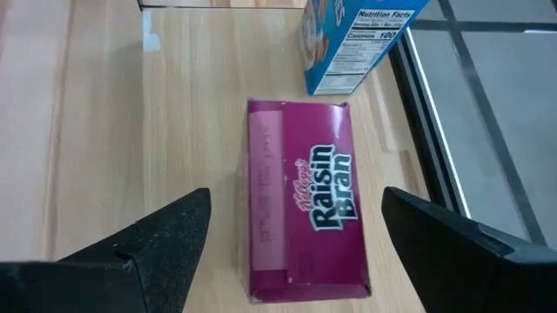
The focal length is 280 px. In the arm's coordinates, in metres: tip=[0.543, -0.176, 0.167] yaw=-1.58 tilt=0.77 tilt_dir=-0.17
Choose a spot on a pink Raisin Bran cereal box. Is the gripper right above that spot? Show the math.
Pink Raisin Bran cereal box: at (299, 200)
Spot straight below the gripper: (304, 202)
Offset right in the image ≈ -0.005 m
Offset up in the image ≈ -0.003 m
Image right, in the arm's axes = (cos(yaw), sin(yaw)) = (cos(-1.58), sin(-1.58)) = (-0.009, -1.000)
Image up, in the arm's axes = (-sin(yaw), cos(yaw)) = (1.000, -0.009)
Move = offset right * image right + offset up * image up = -0.005 * (-0.009, -1.000) + (-0.003) * (1.000, -0.009) = (-0.003, 0.005) m
Goal = tip + move = (0.543, -0.176) + (-0.003, 0.005) = (0.540, -0.171) m
Distance to move = sqrt((-0.003)^2 + 0.005^2) = 0.006 m
Lined up (within 0.02 m)? 0.006 < 0.02, so yes
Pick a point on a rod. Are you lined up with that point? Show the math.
Rod: at (435, 130)
Spot straight below the gripper: (304, 202)
Offset right in the image ≈ 0.180 m
Offset up in the image ≈ 0.116 m
Image right, in the arm's axes = (cos(yaw), sin(yaw)) = (cos(-1.58), sin(-1.58)) = (-0.009, -1.000)
Image up, in the arm's axes = (-sin(yaw), cos(yaw)) = (1.000, -0.009)
Move = offset right * image right + offset up * image up = 0.180 * (-0.009, -1.000) + 0.116 * (1.000, -0.009) = (0.114, -0.181) m
Goal = tip + move = (0.543, -0.176) + (0.114, -0.181) = (0.657, -0.357) m
Distance to move = sqrt(0.114^2 + (-0.181)^2) = 0.214 m
Lined up (within 0.02 m)? 0.214 >= 0.02, so no
